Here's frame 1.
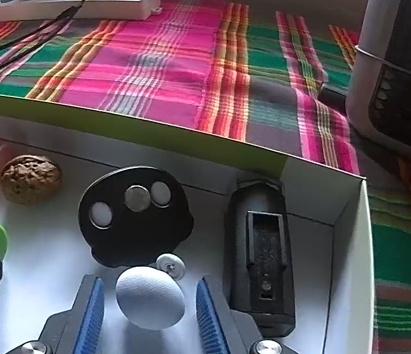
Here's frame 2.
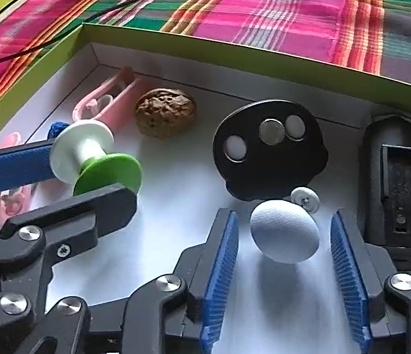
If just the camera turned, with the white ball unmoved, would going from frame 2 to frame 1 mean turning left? no
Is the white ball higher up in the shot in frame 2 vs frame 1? yes
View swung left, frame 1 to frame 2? yes
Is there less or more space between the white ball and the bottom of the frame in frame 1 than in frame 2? less
